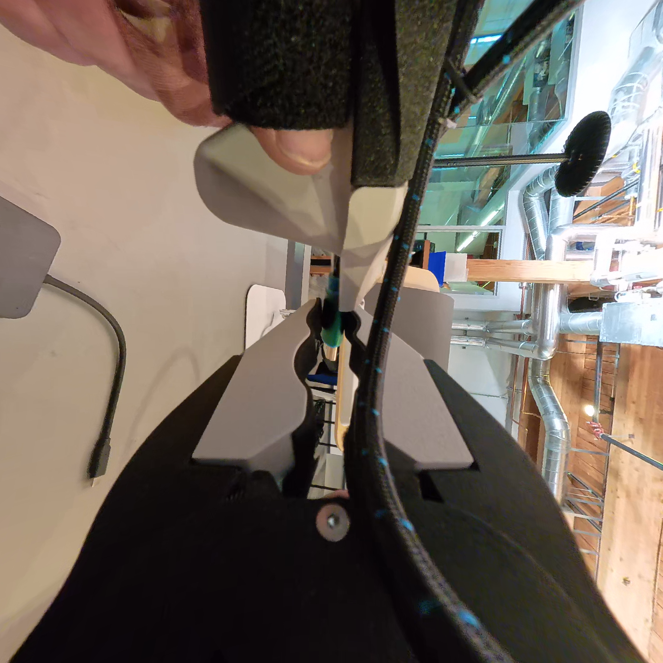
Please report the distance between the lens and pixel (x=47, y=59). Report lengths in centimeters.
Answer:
Approximately 17.5 cm.
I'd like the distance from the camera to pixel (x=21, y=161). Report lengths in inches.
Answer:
Approximately 6.6 in.
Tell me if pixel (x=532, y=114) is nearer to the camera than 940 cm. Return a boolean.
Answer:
true
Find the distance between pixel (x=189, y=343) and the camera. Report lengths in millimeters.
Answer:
The camera is 319 mm from pixel (x=189, y=343).
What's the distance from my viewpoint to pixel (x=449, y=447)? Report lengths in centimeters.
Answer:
Maybe 6.7 cm.
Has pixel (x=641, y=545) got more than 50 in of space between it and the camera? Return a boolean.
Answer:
true
